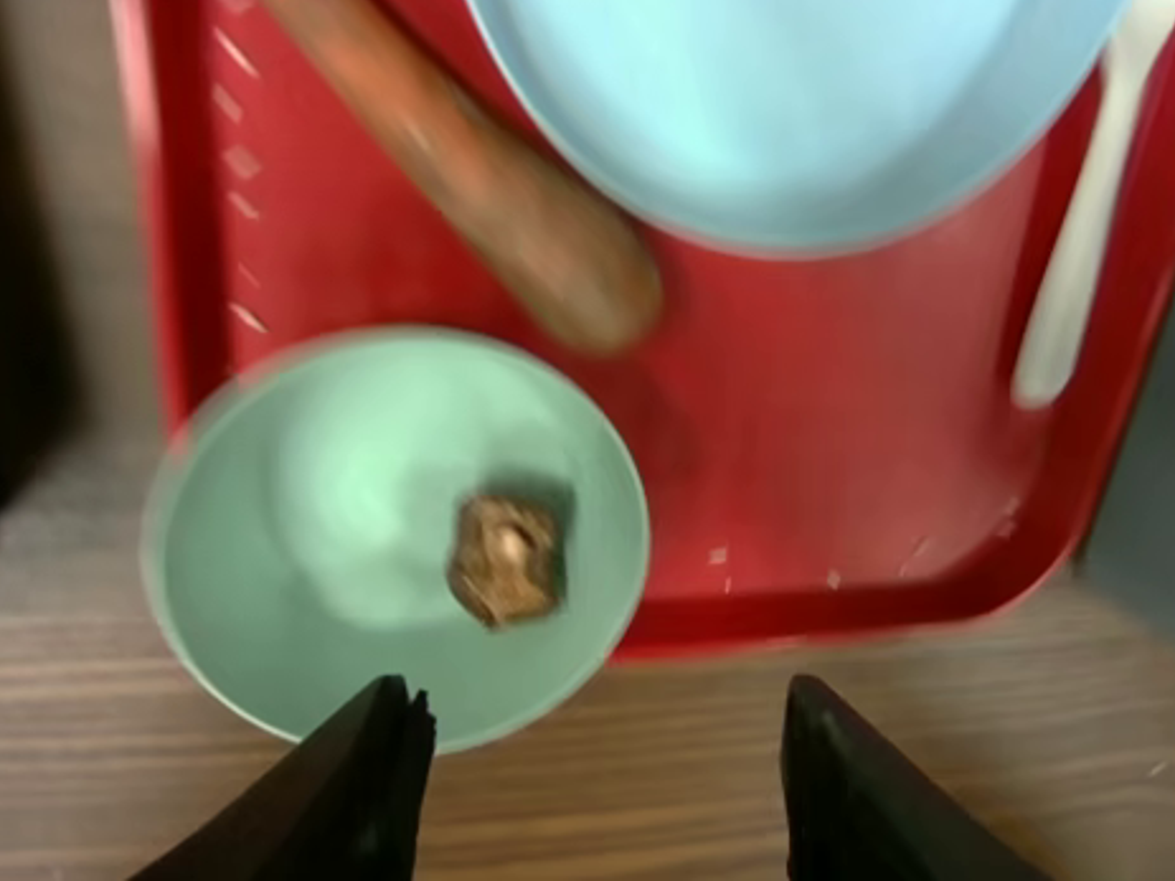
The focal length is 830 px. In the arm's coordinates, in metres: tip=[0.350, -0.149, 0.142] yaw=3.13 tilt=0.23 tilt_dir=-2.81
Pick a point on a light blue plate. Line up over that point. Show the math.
Light blue plate: pixel (787, 105)
Going straight down, the gripper lands at: (487, 363)
Gap right in the picture ≈ 0.085 m
Gap up in the picture ≈ 0.066 m
Picture right, in the arm's axes = (cos(yaw), sin(yaw)) = (cos(3.13), sin(3.13)) = (-1.000, 0.012)
Picture up, in the arm's axes = (-sin(yaw), cos(yaw)) = (-0.012, -1.000)
Move = gap right × picture right + gap up × picture up = 0.085 × (-1.000, 0.012) + 0.066 × (-0.012, -1.000) = (-0.086, -0.065) m
New position = tip + move = (0.350, -0.149) + (-0.086, -0.065) = (0.264, -0.214) m
Length of the move = √((-0.086)² + (-0.065)²) = 0.108 m
Lined up already (within 0.02 m)? 0.108 ≥ 0.02, so no
